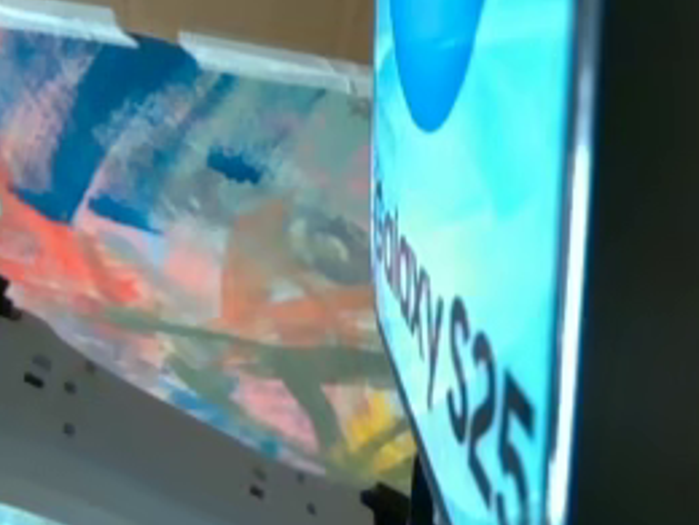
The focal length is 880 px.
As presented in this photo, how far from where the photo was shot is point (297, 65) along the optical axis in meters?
0.876

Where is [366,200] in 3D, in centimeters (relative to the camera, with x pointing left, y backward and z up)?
(-2.2, -101.0, 7.1)

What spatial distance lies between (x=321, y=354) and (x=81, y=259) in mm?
335

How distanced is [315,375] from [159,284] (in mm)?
259

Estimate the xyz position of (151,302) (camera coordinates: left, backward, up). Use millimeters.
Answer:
(254, -1151, -53)

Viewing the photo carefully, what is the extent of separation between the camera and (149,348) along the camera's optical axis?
1.214 metres

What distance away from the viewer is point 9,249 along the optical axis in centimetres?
109.4

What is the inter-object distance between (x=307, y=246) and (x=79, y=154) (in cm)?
27.9

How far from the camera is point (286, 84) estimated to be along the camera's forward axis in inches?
35.69

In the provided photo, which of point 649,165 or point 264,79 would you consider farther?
point 264,79

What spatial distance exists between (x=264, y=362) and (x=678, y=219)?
120.6 cm

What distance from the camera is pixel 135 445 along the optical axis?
0.378 meters

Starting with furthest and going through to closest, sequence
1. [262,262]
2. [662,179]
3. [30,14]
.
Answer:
[262,262] → [30,14] → [662,179]

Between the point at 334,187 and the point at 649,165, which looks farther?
the point at 334,187

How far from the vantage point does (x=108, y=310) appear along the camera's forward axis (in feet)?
3.819

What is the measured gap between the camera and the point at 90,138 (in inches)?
38.24

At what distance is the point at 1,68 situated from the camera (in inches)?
36.18

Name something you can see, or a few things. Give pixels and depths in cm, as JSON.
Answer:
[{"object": "phone", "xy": [627, 205], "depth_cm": 3.5}]
